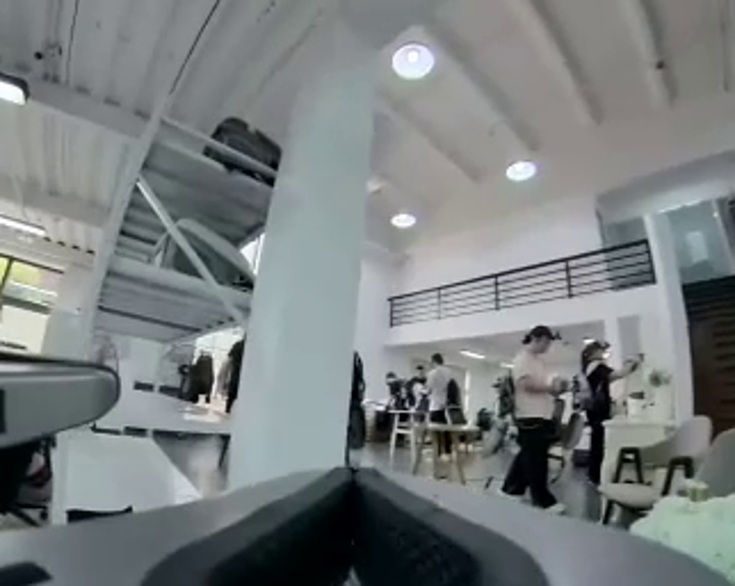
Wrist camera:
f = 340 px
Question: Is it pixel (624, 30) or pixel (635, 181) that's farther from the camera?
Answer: pixel (635, 181)

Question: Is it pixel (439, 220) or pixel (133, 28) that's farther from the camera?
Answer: pixel (439, 220)

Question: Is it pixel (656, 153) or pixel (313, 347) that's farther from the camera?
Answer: pixel (656, 153)

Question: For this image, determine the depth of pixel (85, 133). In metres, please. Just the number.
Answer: 2.21

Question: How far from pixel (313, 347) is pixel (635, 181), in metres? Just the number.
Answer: 6.62

